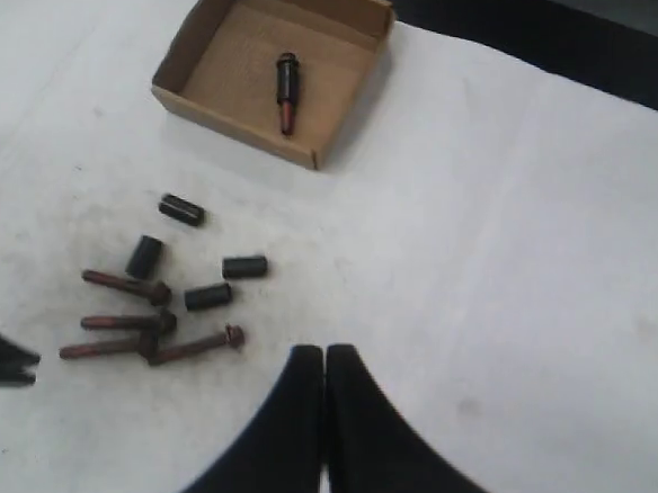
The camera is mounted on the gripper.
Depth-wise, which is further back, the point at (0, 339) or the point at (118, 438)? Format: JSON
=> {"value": "point at (118, 438)"}
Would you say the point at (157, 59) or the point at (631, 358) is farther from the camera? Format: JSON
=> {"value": "point at (157, 59)"}
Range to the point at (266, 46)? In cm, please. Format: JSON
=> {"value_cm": 49.5}
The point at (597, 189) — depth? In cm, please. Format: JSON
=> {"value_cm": 45.0}
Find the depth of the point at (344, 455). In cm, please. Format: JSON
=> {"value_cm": 8.0}
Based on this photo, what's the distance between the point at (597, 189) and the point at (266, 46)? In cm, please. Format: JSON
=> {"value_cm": 30.9}
